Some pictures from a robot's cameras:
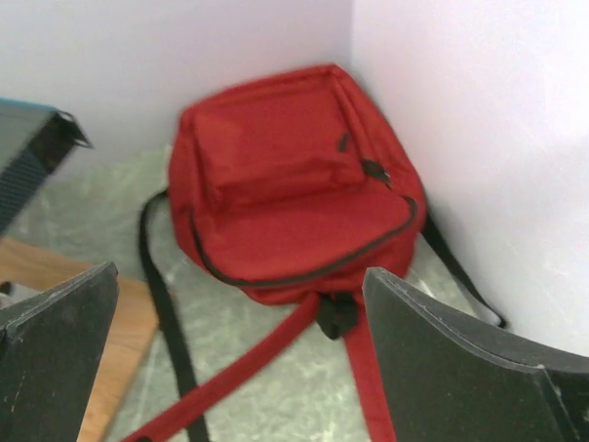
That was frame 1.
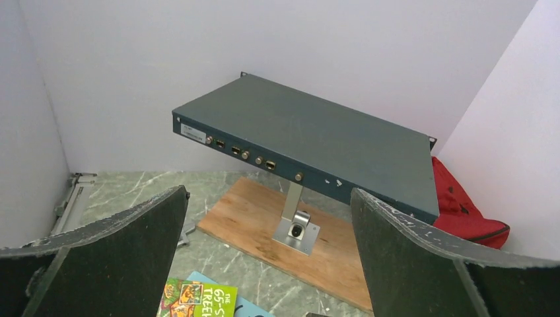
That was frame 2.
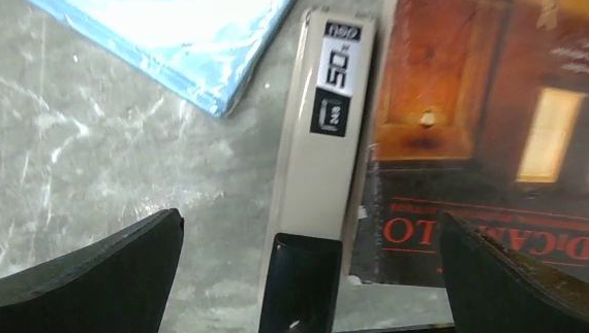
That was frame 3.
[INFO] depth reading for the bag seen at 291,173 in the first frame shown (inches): 23.9
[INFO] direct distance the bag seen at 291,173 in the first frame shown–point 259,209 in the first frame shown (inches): 2.7
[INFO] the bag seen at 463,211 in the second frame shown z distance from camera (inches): 34.5
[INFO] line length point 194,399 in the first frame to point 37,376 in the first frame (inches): 17.3
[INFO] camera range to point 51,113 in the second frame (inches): 25.4
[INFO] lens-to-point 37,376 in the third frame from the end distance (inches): 3.6
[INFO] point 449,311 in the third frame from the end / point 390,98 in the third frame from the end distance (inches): 23.0
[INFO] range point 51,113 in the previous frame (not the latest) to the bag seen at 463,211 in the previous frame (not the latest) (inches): 45.3
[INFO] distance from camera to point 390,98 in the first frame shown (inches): 25.3
